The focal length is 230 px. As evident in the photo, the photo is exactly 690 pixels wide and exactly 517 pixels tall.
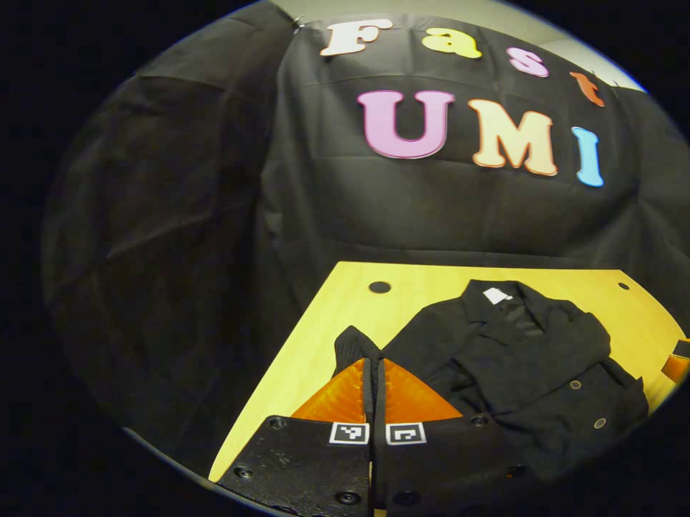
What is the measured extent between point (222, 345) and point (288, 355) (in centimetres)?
26.0

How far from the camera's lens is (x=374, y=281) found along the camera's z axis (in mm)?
509

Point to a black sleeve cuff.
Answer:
(351, 346)

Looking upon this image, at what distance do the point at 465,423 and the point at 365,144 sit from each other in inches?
30.49

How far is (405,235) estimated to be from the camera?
749 millimetres

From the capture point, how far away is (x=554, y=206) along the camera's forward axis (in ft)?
1.737

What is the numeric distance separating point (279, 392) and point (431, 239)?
0.677 m

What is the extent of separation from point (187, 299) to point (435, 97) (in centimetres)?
89.8

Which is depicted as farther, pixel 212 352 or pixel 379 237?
pixel 379 237

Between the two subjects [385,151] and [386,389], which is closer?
[386,389]

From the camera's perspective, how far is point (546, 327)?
0.255 metres

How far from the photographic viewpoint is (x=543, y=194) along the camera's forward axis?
20.86 inches

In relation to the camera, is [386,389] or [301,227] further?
[301,227]

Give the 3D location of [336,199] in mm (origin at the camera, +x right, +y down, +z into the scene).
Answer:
(-35, -233, 767)

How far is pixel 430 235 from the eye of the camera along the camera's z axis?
0.724 m

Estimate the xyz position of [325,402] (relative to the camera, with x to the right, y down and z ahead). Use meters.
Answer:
(-0.012, 0.076, 0.087)

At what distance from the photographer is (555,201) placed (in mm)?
518

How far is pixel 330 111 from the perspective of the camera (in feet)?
2.081

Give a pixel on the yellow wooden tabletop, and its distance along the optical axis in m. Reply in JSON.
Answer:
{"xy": [320, 323], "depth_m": 0.381}
